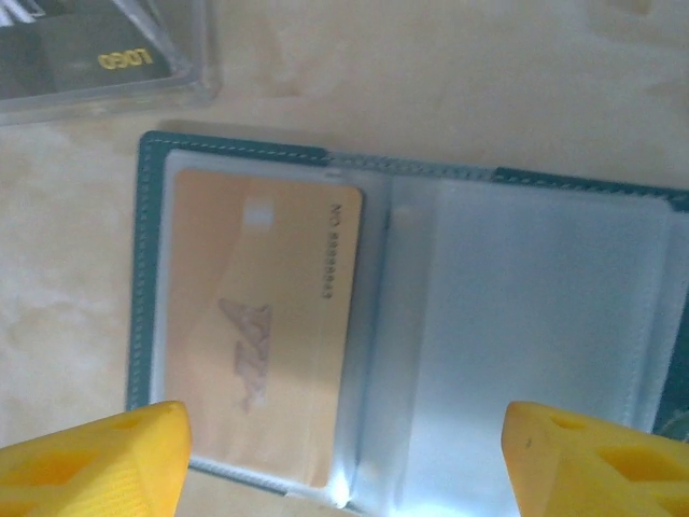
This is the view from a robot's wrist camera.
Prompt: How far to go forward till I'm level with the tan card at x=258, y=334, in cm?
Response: Still 3.0 cm.

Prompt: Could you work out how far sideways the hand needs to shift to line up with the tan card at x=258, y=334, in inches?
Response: For the tan card at x=258, y=334: 1.0 in to the left.

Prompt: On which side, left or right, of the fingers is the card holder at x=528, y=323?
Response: Should be right.

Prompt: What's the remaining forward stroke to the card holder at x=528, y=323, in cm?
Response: Approx. 1.5 cm.

